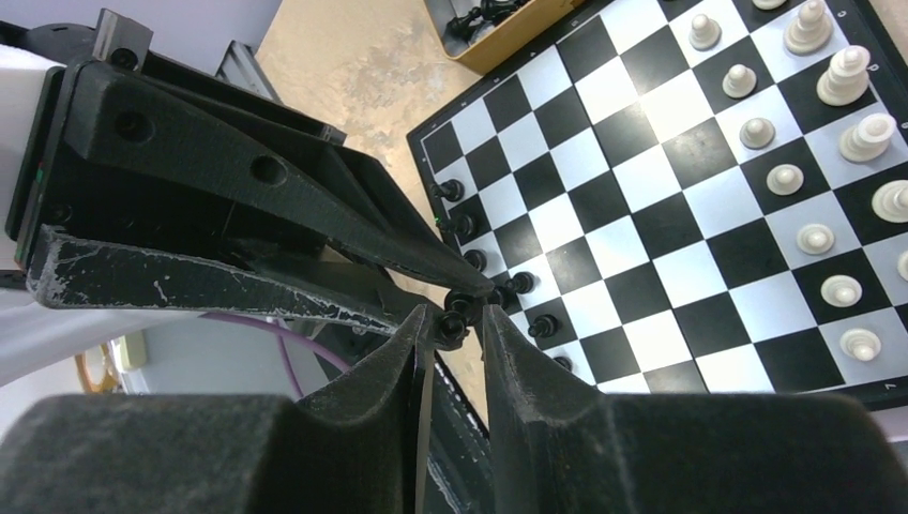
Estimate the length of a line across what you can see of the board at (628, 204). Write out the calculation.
Physical size: about 27.0 cm
Opposite edges: (432, 204), (869, 204)
Apparent size = 869 - 432 = 437 px
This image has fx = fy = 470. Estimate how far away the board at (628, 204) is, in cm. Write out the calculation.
Distance = focal length * physical size / apparent size = 470 * 27.0 / 437 = 29.0 cm
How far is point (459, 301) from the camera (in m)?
0.16
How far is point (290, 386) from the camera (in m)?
0.51
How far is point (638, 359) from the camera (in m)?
0.29
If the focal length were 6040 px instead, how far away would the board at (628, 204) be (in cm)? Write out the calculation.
Distance = focal length * physical size / apparent size = 6040 * 27.0 / 437 = 373.2 cm
